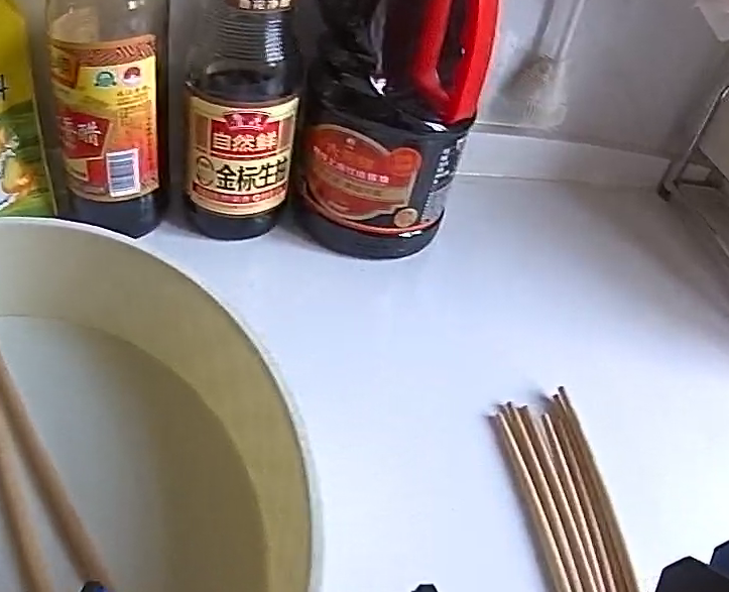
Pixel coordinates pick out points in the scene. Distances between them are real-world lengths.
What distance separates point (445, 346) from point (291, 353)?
0.296ft

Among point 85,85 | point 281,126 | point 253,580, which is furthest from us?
point 281,126

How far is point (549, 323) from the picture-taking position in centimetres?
39.4

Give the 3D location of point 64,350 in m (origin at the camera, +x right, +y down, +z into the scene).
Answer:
(-0.142, 0.022, 0.270)

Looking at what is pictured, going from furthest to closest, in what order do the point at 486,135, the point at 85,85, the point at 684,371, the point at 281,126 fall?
the point at 486,135
the point at 684,371
the point at 281,126
the point at 85,85

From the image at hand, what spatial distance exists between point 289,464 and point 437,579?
0.103 metres

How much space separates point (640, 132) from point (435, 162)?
0.292 m

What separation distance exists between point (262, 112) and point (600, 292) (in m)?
0.265

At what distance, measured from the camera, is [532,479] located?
0.993ft

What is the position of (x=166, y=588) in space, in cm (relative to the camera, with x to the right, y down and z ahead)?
(-7.3, 10.9, 20.5)

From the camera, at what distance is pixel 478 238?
43.8 centimetres

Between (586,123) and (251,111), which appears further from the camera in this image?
(586,123)

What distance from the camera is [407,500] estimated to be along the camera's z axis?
282 millimetres

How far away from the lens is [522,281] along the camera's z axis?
417 mm

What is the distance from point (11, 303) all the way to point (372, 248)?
0.702 ft

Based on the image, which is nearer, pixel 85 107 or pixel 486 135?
pixel 85 107

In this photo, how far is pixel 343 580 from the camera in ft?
0.810

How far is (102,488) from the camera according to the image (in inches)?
8.95

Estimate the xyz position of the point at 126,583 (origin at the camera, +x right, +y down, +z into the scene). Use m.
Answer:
(-0.089, 0.107, 0.202)

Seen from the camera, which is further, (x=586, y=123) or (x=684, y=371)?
(x=586, y=123)

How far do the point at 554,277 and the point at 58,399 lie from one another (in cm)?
33.1

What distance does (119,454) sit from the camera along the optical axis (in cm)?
24.0

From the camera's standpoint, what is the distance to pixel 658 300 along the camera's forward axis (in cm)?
44.8
